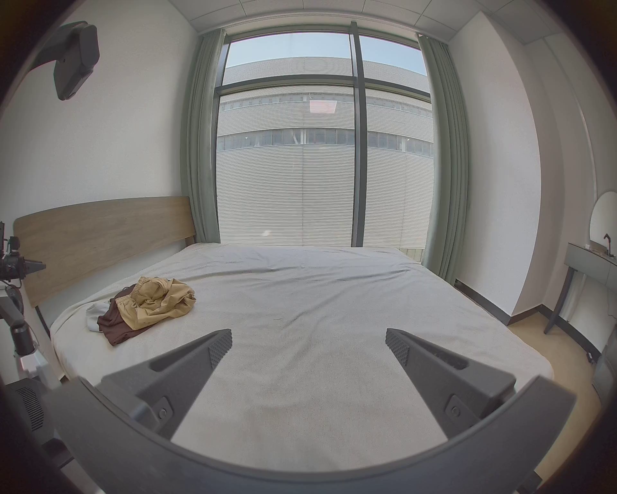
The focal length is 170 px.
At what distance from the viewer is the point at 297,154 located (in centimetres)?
143.1

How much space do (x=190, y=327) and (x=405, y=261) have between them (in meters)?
1.284

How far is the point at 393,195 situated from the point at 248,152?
1428mm

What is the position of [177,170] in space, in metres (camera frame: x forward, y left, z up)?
(1.280, 1.274, 0.752)

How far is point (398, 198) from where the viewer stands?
1406mm

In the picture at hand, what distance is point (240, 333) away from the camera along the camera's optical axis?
466 millimetres

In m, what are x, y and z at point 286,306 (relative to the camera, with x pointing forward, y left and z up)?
(0.611, 0.082, -0.225)

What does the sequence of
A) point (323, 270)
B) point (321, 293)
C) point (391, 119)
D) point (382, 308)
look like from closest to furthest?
point (382, 308) → point (321, 293) → point (323, 270) → point (391, 119)

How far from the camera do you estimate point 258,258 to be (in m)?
1.146

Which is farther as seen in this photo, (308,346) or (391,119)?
(391,119)

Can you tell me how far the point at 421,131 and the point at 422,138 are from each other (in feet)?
0.232

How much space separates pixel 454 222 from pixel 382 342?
4.915ft

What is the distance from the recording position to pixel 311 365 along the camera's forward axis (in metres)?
0.361

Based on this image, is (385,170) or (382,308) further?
(385,170)

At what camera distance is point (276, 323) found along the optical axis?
52.0cm

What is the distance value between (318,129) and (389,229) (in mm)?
1157

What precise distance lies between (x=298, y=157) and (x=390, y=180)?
0.877 meters

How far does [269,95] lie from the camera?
4.185ft

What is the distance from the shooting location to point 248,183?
4.924 ft

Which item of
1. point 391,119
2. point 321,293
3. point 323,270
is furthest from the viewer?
point 391,119

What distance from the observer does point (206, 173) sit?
1.317 meters

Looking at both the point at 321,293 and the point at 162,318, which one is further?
the point at 321,293

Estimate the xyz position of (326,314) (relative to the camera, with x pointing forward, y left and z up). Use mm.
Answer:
(567, -67, -239)
